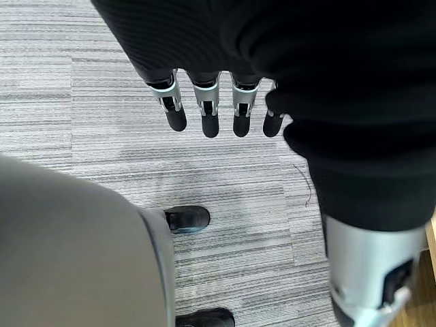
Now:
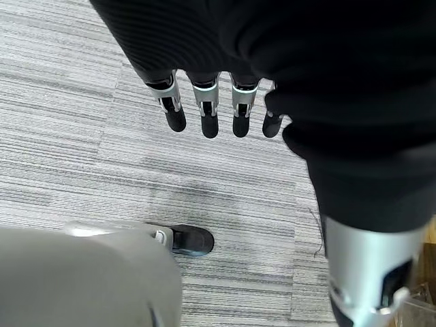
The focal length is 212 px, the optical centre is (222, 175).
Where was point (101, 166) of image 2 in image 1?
[79, 169]
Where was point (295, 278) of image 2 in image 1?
[291, 229]
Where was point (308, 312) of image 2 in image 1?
[310, 256]
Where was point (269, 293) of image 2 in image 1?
[271, 248]
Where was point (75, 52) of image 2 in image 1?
[20, 57]
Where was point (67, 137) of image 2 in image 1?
[36, 148]
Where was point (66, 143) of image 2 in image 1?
[37, 154]
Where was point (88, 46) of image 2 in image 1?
[31, 48]
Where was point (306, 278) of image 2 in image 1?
[302, 227]
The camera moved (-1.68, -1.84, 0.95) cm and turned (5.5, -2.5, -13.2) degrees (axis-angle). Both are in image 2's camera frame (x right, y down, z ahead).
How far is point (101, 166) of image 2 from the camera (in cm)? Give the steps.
Same point in image 1: (79, 169)
Lens distortion: small
Corrected for the turn = (79, 169) rotated by (-5.5, 2.5, 13.2) degrees = (95, 159)
Parallax in y = 159 − 166 = -7 px, too small to triangulate
Depth by eye ≈ 52.3 cm
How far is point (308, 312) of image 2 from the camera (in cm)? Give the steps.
Same point in image 1: (310, 256)
Lens distortion: small
Corrected for the turn = (310, 256) rotated by (-5.5, 2.5, 13.2) degrees = (301, 303)
Parallax in y = 303 − 312 = -9 px, too small to triangulate
Depth by eye ≈ 53.8 cm
